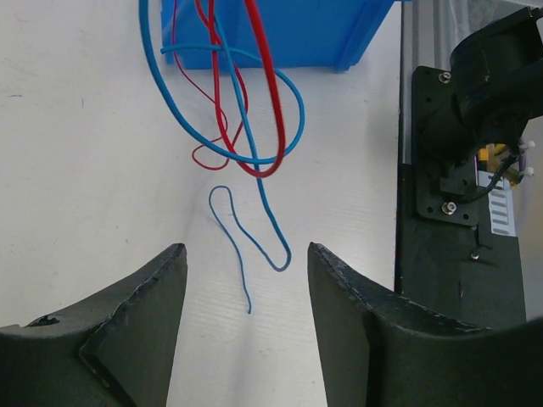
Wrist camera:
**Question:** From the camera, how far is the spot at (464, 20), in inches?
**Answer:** 20.3 in.

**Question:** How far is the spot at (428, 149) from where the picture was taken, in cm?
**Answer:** 42.5 cm.

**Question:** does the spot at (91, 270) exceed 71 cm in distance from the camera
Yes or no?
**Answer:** No.

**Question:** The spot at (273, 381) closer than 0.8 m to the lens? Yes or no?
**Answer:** Yes.

